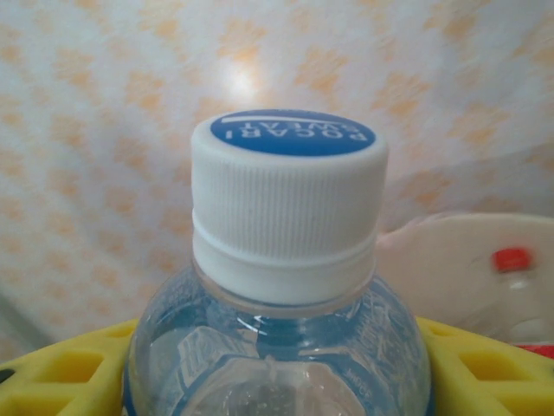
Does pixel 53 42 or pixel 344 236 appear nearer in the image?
pixel 344 236

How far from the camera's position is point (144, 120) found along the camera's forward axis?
44.6cm

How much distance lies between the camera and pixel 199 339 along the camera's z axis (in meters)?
0.07

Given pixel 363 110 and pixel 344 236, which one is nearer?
pixel 344 236

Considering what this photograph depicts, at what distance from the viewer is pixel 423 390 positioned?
0.07 meters

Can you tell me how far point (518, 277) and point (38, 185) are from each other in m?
0.66

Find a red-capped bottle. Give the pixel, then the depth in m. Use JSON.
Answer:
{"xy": [512, 260], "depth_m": 0.301}

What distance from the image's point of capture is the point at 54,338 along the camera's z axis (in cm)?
77.8

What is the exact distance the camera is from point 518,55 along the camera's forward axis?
1.102 ft

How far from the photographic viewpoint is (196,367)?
0.06m

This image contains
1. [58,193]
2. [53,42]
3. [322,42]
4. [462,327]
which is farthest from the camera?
[58,193]

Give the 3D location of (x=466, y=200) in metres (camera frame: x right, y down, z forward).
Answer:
(0.235, -0.006, 0.426)

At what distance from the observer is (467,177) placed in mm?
410

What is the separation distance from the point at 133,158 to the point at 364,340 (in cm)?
47.9

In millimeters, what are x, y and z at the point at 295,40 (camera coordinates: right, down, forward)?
(16, -178, 364)

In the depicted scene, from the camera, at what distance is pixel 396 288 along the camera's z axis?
37.0cm

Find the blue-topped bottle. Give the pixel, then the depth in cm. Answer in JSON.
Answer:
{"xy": [286, 200], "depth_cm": 6.0}

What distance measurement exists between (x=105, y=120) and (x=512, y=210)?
1.787 feet

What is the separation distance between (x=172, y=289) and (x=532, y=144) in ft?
1.44
